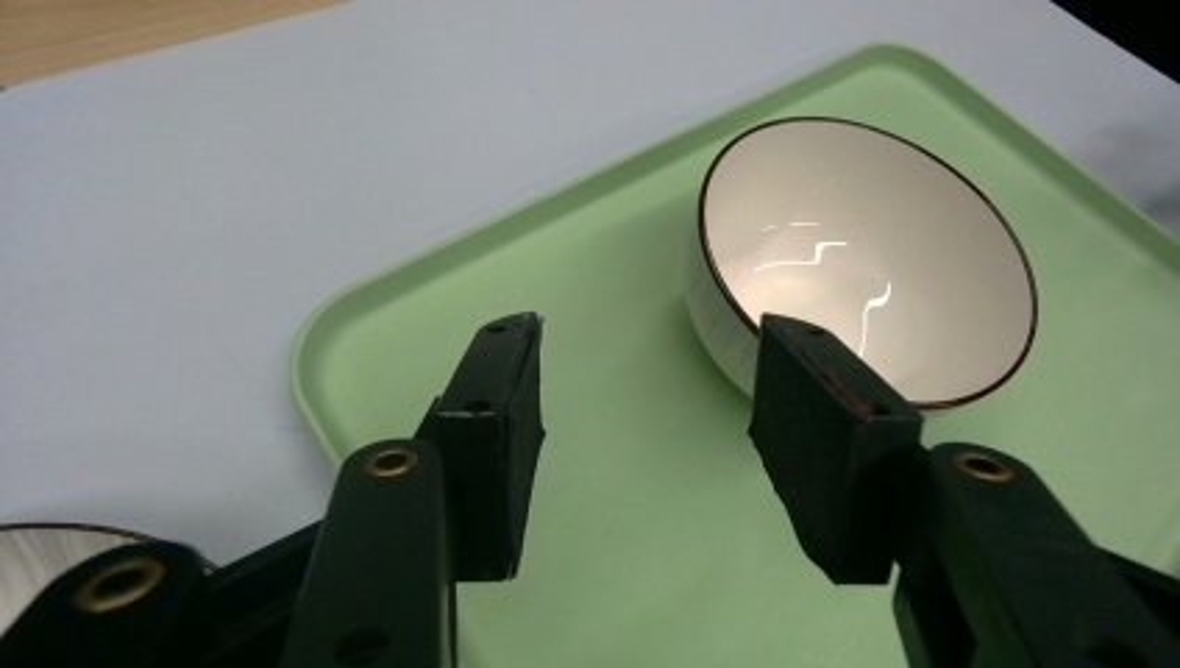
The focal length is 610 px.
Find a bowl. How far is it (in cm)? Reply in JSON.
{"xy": [852, 240], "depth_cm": 24.4}
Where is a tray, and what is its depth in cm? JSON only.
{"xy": [669, 577], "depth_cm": 20.0}
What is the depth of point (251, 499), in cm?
19.3
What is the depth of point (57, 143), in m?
0.25
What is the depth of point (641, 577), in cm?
19.9
